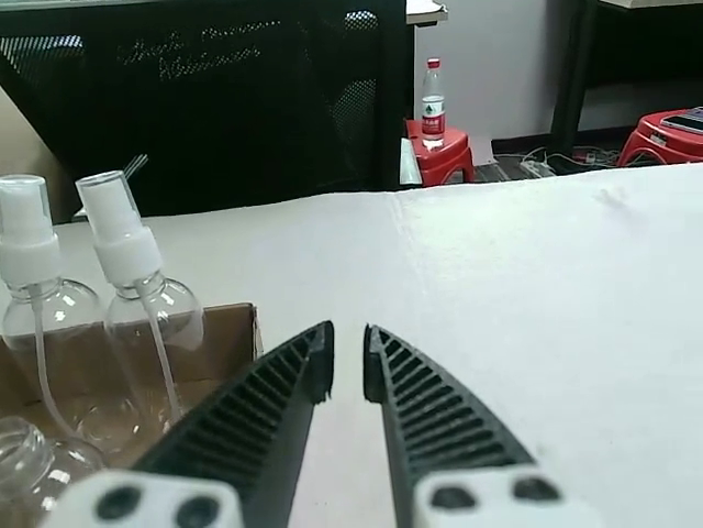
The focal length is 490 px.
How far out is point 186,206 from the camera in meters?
0.633

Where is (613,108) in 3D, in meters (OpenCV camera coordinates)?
(1.162, -0.718, 2.290)

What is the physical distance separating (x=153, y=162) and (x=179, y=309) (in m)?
0.423

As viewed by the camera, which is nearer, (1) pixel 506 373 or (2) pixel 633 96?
(1) pixel 506 373

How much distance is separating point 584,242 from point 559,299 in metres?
0.096

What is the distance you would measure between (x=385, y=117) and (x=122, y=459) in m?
0.457

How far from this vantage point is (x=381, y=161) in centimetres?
64.0

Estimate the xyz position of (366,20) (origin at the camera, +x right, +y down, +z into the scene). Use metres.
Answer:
(0.005, -0.248, 0.505)

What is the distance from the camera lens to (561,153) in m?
2.372

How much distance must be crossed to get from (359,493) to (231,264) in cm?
23.5

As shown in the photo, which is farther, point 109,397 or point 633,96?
point 633,96

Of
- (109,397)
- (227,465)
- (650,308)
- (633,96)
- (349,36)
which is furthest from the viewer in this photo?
(633,96)

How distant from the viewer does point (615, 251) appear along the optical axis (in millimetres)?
439

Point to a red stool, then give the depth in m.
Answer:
[438, 154], 1.408 m

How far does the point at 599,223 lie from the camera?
47.8 centimetres

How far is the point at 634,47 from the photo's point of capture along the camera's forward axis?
6.848ft

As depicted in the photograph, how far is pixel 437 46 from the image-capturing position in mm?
2196

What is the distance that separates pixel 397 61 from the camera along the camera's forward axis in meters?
0.540
